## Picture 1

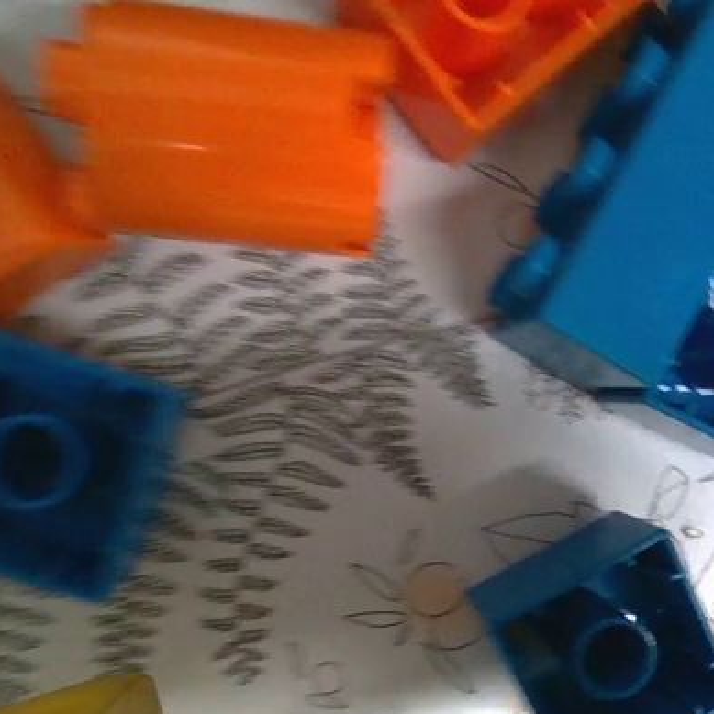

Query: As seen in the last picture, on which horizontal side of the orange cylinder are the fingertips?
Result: Right.
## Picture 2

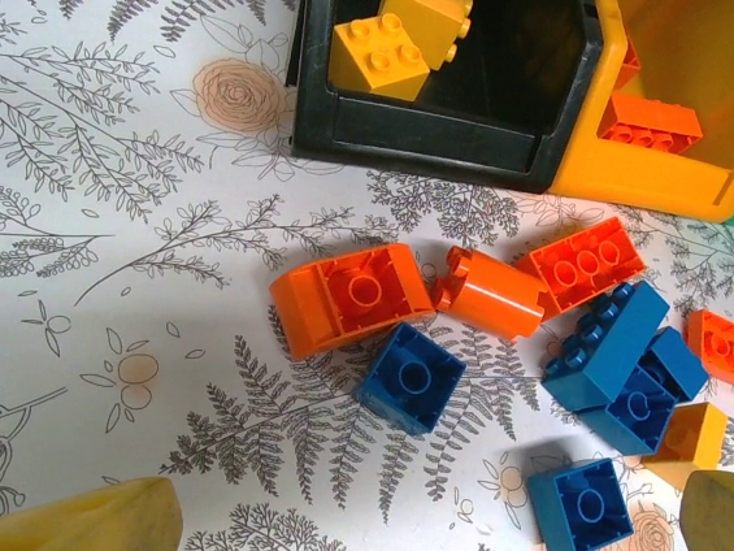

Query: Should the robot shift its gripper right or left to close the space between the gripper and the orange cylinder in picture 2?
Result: Right.
